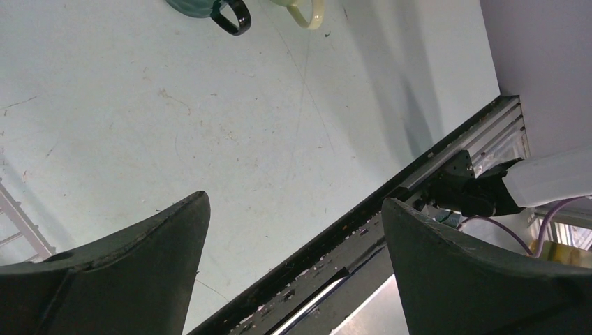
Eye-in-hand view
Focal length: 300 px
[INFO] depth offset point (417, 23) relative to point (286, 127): 9.4 cm
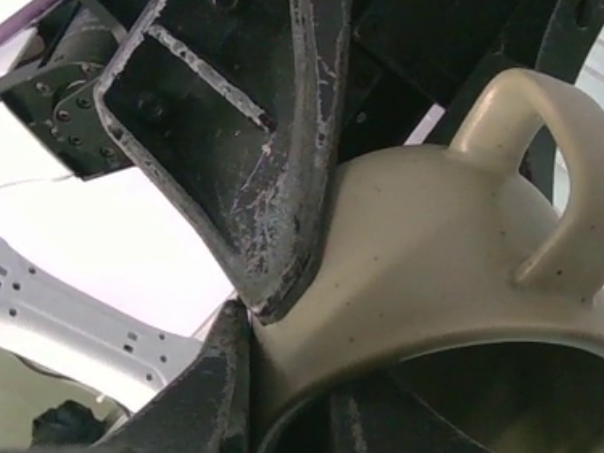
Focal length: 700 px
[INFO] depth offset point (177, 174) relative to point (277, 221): 2.5 cm
